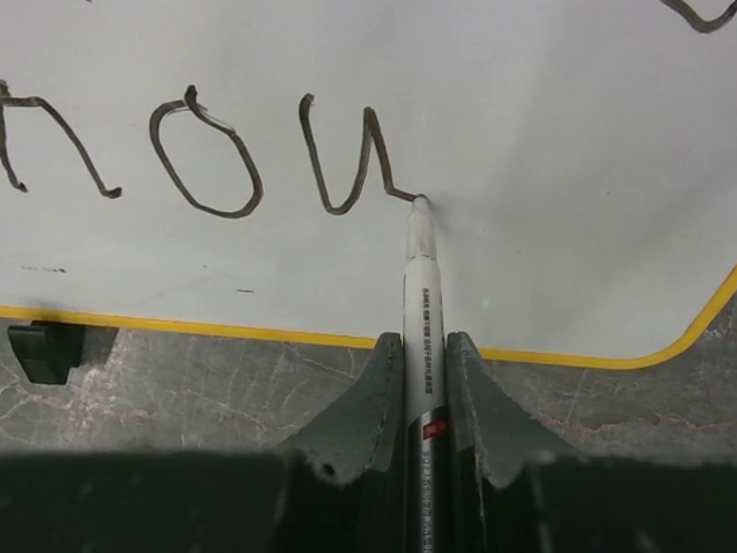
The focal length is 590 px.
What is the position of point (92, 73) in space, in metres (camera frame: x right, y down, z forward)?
(-0.069, -0.052, 0.157)

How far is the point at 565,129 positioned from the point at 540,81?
0.016 metres

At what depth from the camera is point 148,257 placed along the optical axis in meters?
0.207

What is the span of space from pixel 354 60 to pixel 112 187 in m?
0.087

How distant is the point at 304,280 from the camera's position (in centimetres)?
20.8

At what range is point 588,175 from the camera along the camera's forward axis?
6.41 inches

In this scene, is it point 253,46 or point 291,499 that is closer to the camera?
point 291,499

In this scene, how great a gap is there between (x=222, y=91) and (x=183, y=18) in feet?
0.064

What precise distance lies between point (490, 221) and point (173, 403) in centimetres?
16.2

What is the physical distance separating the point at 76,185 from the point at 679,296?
0.202 metres

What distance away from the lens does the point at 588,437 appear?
26.5 centimetres

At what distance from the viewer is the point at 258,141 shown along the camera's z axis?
6.56 inches

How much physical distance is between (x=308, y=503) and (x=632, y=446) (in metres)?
0.276

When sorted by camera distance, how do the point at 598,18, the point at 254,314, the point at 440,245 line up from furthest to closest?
1. the point at 254,314
2. the point at 440,245
3. the point at 598,18

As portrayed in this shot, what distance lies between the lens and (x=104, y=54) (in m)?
0.152

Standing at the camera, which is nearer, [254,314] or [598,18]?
[598,18]

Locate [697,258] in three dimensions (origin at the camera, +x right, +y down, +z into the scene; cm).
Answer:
(11.0, -0.6, 18.3)

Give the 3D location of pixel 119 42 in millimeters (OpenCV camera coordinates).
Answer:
(-60, -57, 149)

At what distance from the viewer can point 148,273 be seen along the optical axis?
0.699 ft

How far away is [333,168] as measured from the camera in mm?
171

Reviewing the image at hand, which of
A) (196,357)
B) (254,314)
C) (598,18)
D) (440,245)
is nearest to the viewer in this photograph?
(598,18)

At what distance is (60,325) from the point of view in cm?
23.8

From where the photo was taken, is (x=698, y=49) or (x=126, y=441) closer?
(x=698, y=49)
